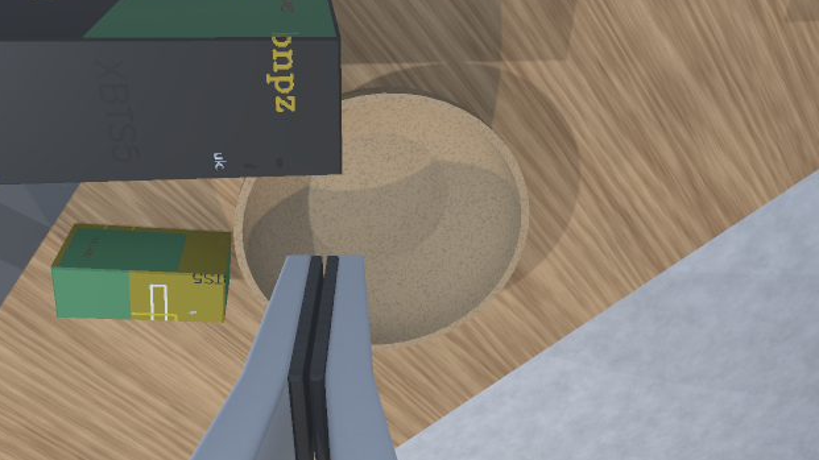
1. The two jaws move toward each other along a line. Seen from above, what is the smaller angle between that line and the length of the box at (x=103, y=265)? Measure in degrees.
9 deg
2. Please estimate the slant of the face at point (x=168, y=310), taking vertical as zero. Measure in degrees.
90 deg
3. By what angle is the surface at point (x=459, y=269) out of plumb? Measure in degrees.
44 deg
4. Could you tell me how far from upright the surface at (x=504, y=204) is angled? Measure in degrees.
28 deg
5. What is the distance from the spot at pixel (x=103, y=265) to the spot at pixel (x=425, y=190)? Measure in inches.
5.9in
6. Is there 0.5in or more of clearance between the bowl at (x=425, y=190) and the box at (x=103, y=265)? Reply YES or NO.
NO
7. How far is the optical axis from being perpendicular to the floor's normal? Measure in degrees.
58 deg
